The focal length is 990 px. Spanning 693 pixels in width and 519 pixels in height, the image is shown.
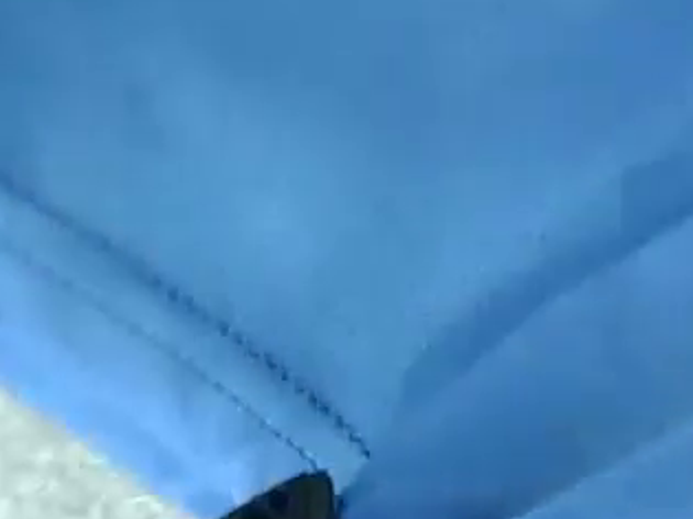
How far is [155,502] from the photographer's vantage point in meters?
0.15

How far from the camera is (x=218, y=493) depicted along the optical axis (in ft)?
0.44

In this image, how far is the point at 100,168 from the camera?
118 millimetres

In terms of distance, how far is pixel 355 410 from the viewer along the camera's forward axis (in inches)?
5.09

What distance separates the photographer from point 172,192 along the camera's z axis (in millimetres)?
119

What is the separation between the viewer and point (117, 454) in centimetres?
13.6

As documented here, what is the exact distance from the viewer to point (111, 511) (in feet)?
0.48

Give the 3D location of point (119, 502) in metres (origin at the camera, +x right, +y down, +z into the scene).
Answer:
(-0.033, 0.036, 0.146)

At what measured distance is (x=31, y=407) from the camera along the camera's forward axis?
5.43 inches

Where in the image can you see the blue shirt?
(361, 139)
